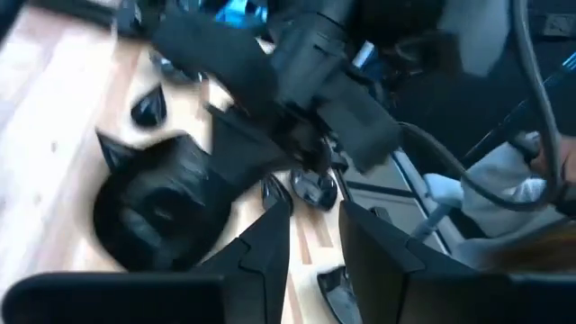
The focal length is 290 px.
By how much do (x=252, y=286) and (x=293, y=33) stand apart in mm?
181

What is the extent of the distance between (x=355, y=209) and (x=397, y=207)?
6.728 ft

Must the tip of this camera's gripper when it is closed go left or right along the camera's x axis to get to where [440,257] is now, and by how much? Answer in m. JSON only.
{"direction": "right", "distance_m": 0.023}

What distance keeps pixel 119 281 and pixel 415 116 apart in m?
2.630

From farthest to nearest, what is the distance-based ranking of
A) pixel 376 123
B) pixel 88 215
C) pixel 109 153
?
1. pixel 109 153
2. pixel 88 215
3. pixel 376 123

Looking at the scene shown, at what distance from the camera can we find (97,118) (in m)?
0.405

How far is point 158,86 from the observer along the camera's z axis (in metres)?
0.466

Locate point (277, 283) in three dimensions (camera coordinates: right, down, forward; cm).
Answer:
(-0.3, 3.1, 7.5)

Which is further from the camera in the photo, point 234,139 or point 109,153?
point 109,153

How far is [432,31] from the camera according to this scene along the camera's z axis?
0.486 feet

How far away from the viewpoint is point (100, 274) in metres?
0.035

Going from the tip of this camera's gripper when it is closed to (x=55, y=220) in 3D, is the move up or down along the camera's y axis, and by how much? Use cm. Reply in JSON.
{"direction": "down", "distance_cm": 3.7}

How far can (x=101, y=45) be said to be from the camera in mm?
519

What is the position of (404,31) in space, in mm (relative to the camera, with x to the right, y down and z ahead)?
(64, -74, 161)

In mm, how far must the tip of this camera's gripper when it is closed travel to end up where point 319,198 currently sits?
342

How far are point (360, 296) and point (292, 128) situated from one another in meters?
0.126

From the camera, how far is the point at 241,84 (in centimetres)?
13.6

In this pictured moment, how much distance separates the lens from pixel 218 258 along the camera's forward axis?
6.4 centimetres

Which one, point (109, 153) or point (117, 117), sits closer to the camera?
point (109, 153)

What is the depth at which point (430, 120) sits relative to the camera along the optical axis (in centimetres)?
227.0

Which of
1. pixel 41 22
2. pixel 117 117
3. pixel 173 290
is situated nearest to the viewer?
pixel 173 290

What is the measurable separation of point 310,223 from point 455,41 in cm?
33.2

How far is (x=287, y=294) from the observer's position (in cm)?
34.6

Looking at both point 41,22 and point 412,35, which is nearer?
point 412,35

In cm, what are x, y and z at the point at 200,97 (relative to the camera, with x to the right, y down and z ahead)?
(-16.5, -12.4, 53.7)

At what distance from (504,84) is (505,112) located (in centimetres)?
17.8

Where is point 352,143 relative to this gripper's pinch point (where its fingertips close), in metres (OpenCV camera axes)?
(0.028, -0.032, 0.068)
